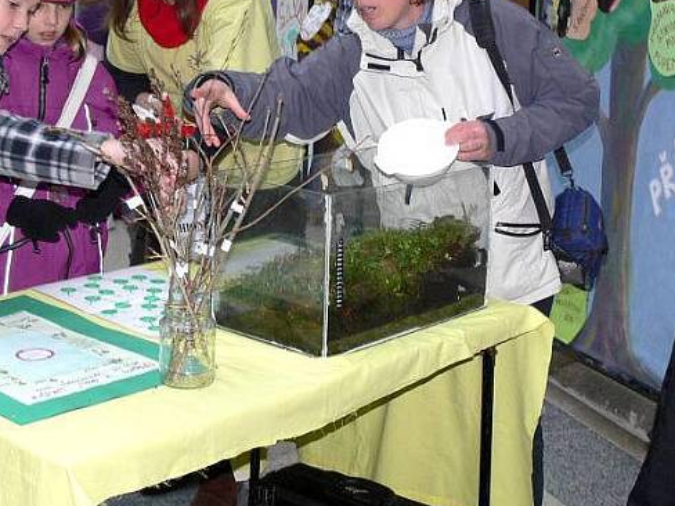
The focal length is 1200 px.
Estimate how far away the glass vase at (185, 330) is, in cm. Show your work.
Opposite edges: (183, 284), (183, 389)
Real size ≈ 17.0 cm
Size in the image = 389 − 284 = 105 px
Depth = focal length × real size ÷ size in the image = 1200 × 17.0 ÷ 105 = 194.3 cm
